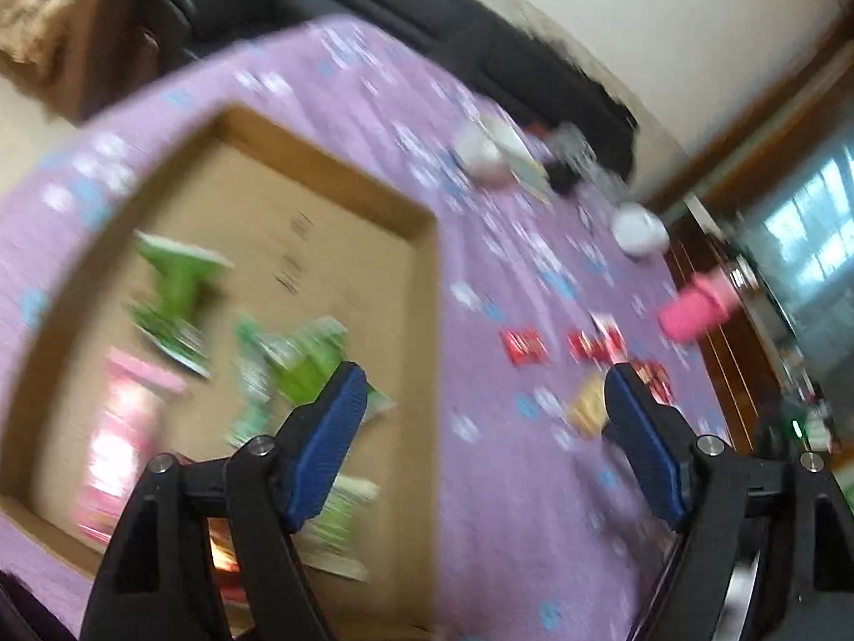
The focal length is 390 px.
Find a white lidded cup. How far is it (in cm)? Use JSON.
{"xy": [636, 228], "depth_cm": 67.0}
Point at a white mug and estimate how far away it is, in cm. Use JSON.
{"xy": [484, 151], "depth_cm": 43.3}
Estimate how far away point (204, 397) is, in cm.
14.3
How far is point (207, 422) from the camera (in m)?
0.137
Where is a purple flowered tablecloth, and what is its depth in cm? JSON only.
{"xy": [507, 467], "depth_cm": 24.6}
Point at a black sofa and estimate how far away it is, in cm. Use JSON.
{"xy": [389, 9], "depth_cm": 119.4}
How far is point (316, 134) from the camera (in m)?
0.319
